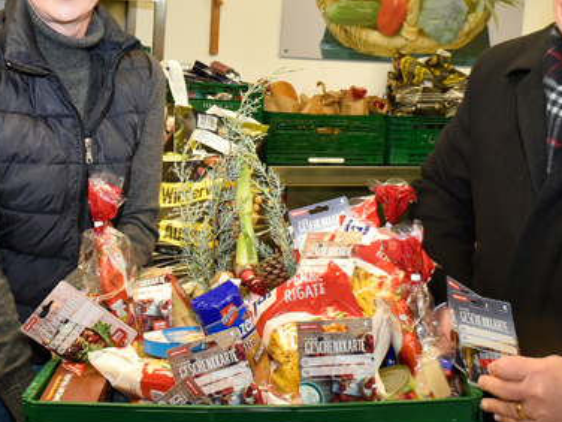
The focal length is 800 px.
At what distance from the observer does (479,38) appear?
16.7 ft

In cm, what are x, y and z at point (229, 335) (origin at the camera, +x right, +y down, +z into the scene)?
(-6, 14, 92)

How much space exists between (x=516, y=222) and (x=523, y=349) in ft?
0.64

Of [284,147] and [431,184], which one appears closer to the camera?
[431,184]

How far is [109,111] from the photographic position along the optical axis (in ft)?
5.08

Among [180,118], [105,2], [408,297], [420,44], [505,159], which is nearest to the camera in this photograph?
[408,297]

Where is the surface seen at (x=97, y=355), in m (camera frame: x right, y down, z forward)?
(-0.21, 0.17, 0.99)

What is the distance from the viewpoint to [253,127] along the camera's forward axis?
2368 mm

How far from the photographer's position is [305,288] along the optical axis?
1.02 m

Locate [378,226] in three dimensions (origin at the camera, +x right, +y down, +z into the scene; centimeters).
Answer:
(16, 3, 127)

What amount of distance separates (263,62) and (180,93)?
202cm

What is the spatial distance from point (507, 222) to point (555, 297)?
5.8 inches

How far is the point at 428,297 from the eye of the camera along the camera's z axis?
3.62 ft

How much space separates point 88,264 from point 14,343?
352mm

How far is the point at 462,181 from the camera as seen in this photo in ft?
4.67

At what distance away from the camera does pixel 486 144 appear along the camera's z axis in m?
1.33

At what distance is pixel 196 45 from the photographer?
461cm

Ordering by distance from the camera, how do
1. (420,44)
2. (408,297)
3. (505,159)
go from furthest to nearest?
(420,44)
(505,159)
(408,297)

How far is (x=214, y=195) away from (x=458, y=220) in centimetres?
43

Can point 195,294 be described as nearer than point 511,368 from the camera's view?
No

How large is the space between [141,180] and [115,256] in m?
0.42

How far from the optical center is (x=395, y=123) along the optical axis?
13.2ft

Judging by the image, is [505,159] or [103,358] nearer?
[103,358]
